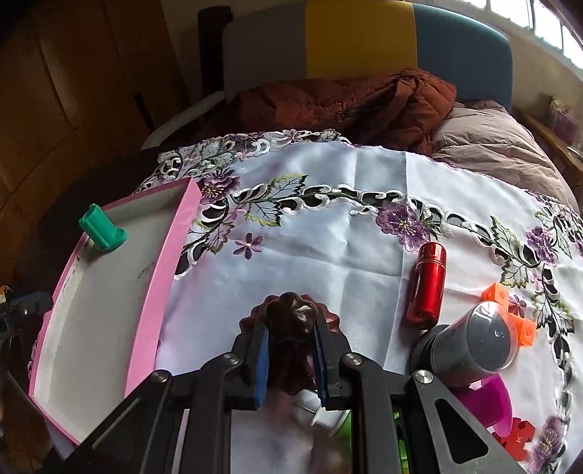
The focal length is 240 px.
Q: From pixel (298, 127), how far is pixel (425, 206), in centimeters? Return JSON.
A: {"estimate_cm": 35.2}
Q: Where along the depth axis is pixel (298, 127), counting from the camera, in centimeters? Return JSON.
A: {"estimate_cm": 47.7}
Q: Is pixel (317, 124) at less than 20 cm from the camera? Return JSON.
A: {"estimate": false}
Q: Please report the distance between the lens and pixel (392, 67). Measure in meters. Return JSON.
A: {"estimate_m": 0.556}
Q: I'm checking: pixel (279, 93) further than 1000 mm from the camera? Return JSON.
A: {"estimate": false}
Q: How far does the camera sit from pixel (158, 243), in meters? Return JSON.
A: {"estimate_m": 0.231}
